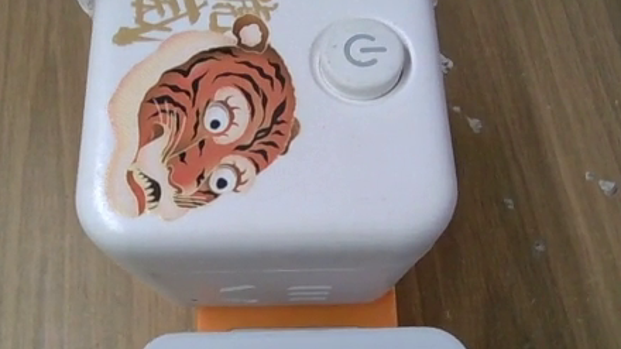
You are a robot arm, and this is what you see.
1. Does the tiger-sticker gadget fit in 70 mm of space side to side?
yes
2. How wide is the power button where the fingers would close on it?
About 13 mm across.
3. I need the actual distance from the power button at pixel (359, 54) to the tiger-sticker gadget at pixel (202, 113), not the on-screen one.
Estimated: 25 mm.
